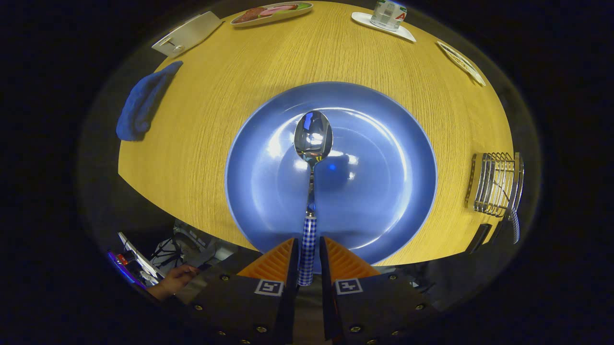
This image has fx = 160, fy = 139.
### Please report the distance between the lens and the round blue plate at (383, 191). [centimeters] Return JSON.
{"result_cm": 15.2}

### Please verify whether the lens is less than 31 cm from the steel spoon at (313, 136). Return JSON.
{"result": true}

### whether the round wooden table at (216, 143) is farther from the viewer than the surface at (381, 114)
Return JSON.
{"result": true}

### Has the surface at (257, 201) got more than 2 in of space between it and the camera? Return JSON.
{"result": true}

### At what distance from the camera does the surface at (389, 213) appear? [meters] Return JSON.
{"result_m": 0.150}

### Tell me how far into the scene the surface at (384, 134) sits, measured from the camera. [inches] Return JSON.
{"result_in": 5.8}

